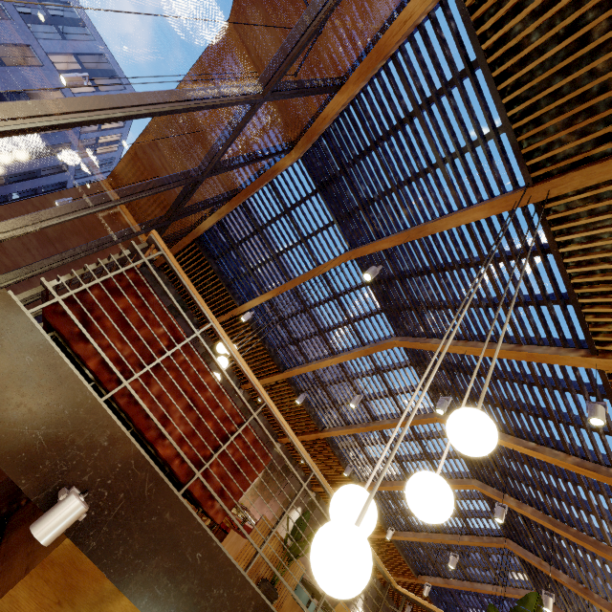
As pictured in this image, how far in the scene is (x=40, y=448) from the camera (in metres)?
2.04

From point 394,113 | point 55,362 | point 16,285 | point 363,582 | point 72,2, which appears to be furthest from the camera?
point 72,2

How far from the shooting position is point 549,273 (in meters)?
4.45

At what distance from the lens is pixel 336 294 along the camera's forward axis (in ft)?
27.9

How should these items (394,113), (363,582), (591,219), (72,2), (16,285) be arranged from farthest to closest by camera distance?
(72,2) → (16,285) → (394,113) → (591,219) → (363,582)

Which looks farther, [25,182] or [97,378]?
[25,182]

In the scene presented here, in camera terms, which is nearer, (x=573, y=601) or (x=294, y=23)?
(x=294, y=23)

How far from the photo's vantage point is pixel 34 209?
8.67 metres

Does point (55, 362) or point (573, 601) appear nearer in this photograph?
point (55, 362)

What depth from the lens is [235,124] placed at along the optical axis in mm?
4410

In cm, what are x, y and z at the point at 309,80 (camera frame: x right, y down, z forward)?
(5, -340, 462)

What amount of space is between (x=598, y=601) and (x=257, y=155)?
13723 millimetres

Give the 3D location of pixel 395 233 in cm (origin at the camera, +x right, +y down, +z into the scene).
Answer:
(183, -148, 625)

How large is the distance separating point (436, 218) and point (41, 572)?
6714 mm

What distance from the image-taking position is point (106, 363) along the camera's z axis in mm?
2465

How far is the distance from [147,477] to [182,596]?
0.96 meters

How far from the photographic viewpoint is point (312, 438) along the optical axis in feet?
36.9

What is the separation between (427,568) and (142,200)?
17.6 meters

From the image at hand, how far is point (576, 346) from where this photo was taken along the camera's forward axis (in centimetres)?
475

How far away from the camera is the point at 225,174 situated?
327 inches

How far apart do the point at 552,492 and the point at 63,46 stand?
1893 inches

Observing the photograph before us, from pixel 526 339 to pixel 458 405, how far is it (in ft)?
11.0

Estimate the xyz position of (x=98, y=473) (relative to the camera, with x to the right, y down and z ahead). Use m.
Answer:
(-1.49, 1.21, 2.20)
